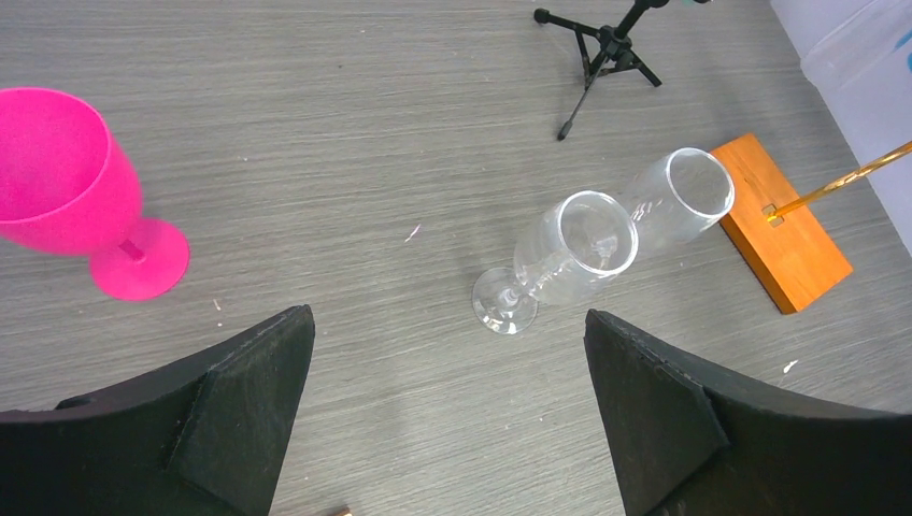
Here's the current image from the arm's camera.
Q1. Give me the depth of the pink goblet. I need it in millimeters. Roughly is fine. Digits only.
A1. 258

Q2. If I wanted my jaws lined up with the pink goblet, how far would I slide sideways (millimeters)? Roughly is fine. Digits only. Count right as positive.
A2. -204

